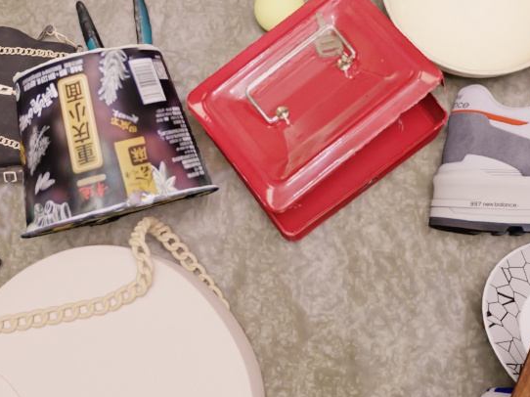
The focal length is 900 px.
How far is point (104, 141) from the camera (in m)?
0.576
